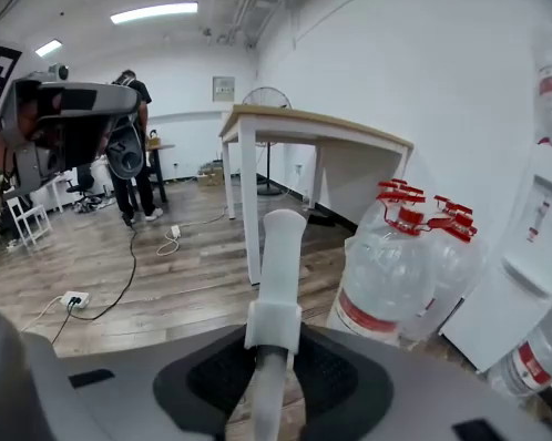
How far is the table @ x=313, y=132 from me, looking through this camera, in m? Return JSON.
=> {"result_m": 0.60}
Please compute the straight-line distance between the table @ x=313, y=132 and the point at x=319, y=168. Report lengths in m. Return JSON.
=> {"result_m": 1.12}
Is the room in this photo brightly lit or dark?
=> The room is brightly lit.
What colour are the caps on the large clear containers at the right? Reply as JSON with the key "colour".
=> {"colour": "red"}
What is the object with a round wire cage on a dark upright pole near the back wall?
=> It is a standing fan.
